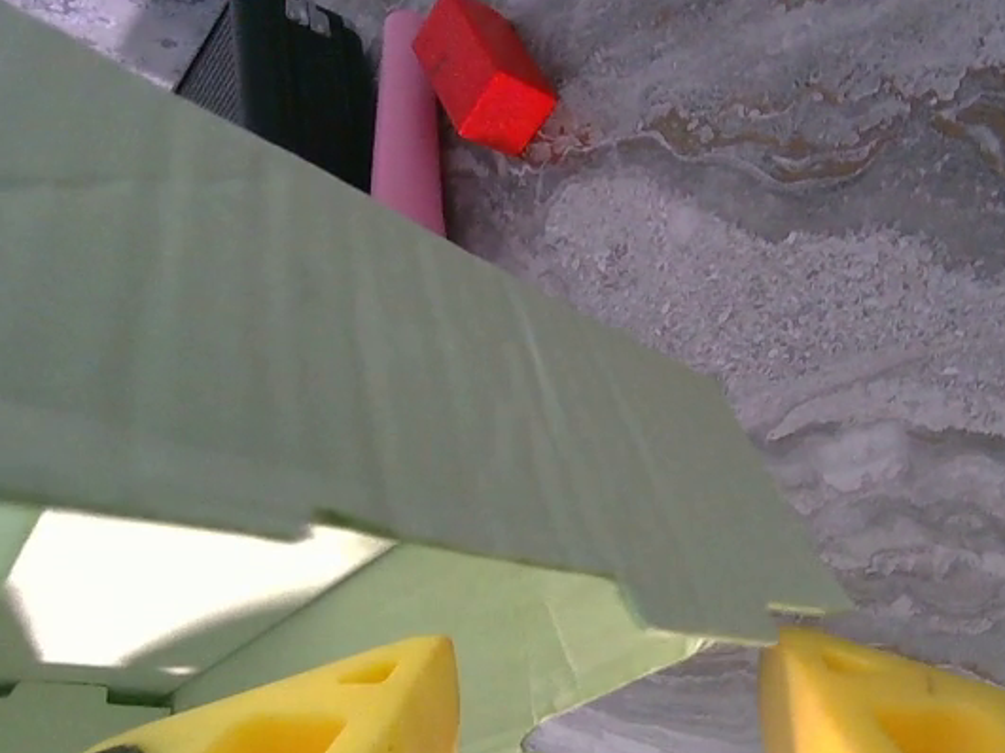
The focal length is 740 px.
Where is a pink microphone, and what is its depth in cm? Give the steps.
Location: (405, 178)
Opposite edges: (376, 125), (435, 122)
Span in the image = sqrt((435 - 376)**2 + (125 - 122)**2) = 59 px
True span ~ 2.5 cm
Distance from the camera = focal length * true span / span in the image = 740 * 2.5 / 59 = 31.4 cm
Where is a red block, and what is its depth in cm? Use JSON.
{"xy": [491, 86], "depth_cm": 26.2}
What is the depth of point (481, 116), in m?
0.27
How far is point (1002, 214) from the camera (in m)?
0.17
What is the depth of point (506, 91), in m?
0.27
